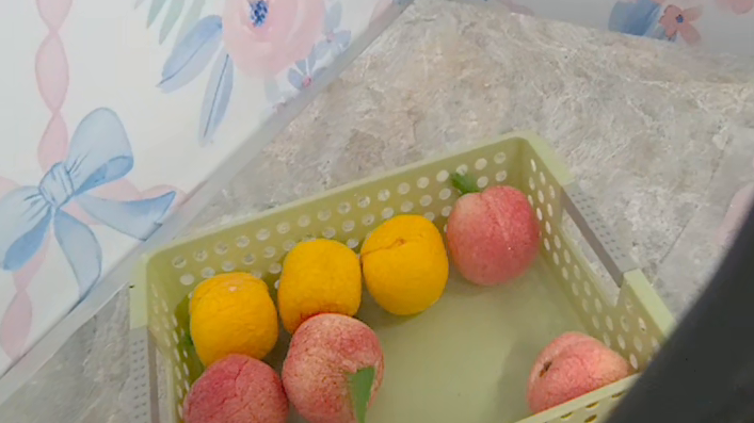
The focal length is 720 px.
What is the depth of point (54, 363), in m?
0.537
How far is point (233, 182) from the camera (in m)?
0.656
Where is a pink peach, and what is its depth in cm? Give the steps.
Pixel: (234, 405)
Endpoints: (182, 411), (284, 392)
Apparent size = sqrt((284 - 182)**2 + (411 - 392)**2) = 104 px
Real size ~ 6.0 cm
Distance = focal length * real size / apparent size = 720 * 6.0 / 104 = 41.5 cm
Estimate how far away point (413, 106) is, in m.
0.704
